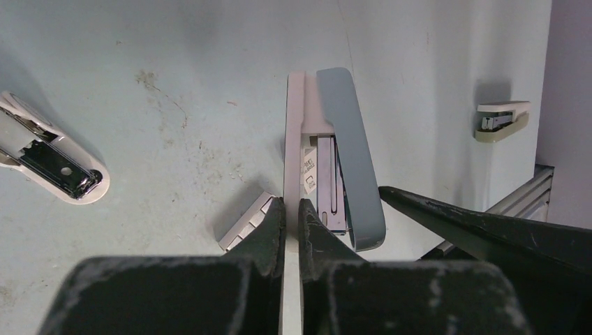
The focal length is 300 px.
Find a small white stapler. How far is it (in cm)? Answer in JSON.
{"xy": [40, 153], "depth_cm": 14.8}
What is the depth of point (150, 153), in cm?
19.1
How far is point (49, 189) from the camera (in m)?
0.159
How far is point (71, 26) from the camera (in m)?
0.158
